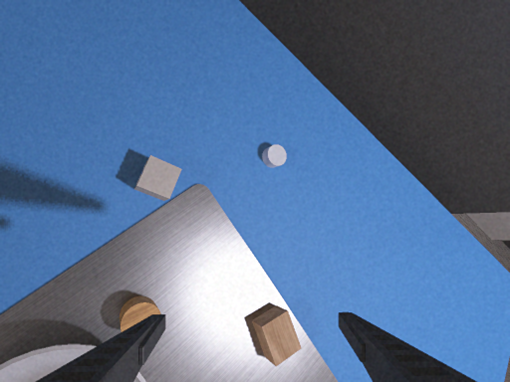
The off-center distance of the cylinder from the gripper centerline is 0.09m to the left.
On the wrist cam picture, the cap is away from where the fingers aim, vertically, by 0.10m up.
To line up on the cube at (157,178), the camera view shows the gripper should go up.
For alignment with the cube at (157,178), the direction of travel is left.
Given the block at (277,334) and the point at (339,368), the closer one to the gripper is the block at (277,334).
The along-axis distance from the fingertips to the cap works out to 0.19m.
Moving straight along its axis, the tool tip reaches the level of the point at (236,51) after 0.20m.
